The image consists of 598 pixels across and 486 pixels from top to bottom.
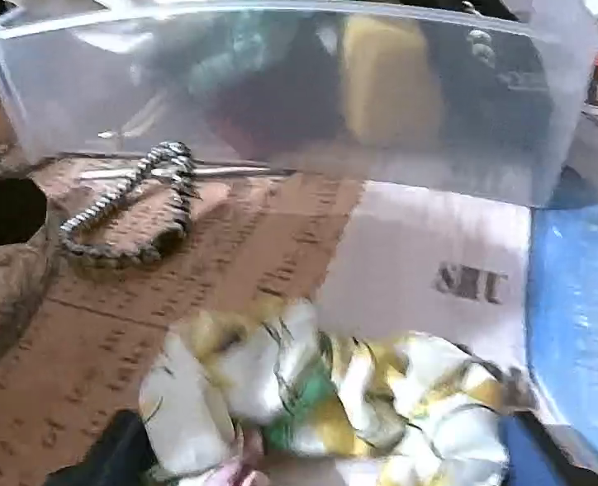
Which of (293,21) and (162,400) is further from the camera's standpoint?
(293,21)

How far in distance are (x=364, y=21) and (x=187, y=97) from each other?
8.1 cm

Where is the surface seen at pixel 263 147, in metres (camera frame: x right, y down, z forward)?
(-0.015, -0.039, 0.206)

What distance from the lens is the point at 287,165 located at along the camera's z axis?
209 millimetres

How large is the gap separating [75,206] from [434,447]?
0.18 metres

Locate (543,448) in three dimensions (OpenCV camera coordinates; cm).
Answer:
(4.7, 3.9, 8.4)

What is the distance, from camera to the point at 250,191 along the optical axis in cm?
20.4

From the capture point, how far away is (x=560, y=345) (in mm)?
132

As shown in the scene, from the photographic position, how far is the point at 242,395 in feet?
0.35

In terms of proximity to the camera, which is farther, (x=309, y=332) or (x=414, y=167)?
(x=414, y=167)

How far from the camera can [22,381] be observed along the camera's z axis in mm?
137

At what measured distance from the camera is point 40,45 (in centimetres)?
19.0

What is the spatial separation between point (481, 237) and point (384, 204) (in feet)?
0.13

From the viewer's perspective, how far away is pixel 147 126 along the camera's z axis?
0.704 feet

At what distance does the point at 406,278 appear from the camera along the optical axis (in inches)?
6.25

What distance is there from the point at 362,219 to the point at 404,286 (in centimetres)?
3.6

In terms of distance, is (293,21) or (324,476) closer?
(324,476)

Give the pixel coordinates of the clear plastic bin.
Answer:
(287,90)
